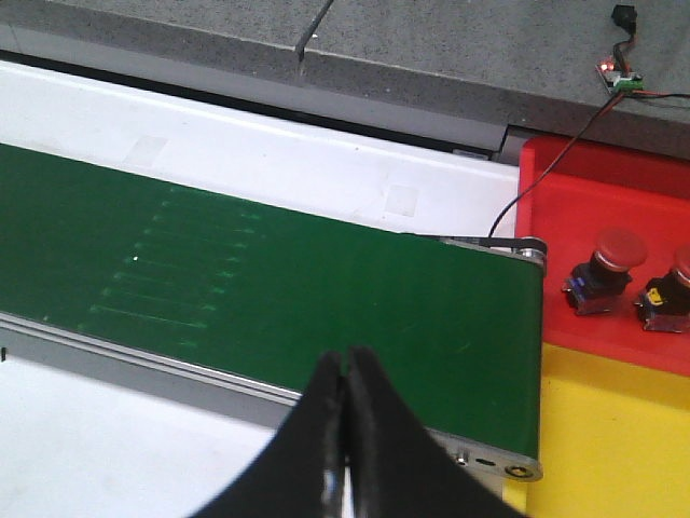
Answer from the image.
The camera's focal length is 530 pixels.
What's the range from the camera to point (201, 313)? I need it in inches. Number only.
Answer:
14.3
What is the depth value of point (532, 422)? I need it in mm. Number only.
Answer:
321
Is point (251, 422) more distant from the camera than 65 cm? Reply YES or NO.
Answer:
NO
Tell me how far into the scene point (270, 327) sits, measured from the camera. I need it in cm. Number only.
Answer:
35.8
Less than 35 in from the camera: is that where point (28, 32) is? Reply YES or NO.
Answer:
YES
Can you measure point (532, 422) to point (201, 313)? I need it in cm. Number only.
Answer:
22.5
